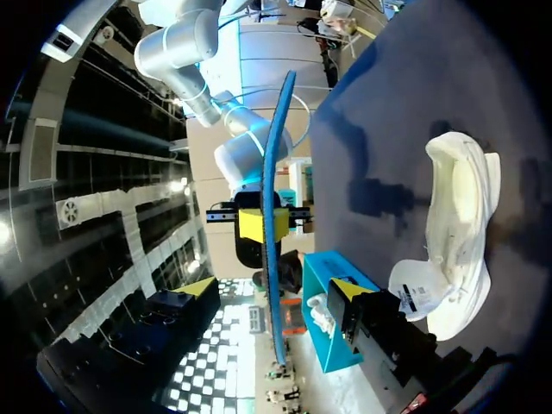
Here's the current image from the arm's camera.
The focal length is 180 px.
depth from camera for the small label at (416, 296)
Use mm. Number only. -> 131
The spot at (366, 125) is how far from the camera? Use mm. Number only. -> 410
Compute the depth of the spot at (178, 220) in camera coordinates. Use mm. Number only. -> 6591
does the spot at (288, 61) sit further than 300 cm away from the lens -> No
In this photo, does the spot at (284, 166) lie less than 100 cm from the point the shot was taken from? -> No
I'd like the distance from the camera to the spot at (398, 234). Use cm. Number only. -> 33.2
